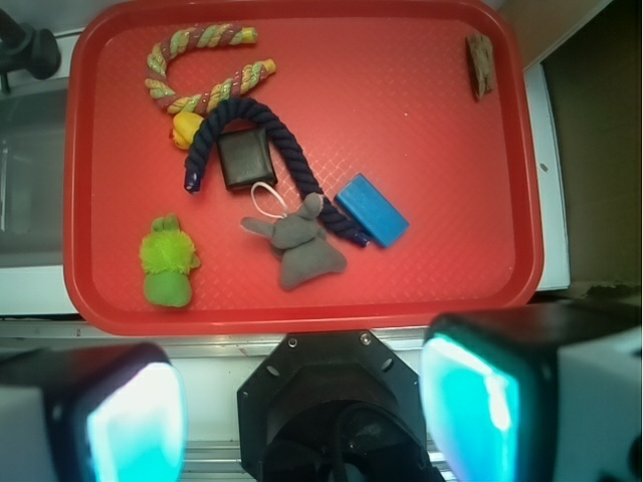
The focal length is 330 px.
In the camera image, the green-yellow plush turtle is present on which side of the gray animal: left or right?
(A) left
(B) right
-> A
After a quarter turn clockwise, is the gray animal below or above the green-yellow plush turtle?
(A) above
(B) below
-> B
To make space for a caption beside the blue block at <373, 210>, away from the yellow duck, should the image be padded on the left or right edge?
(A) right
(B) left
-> A
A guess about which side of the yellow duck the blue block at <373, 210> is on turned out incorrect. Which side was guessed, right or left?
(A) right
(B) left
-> B
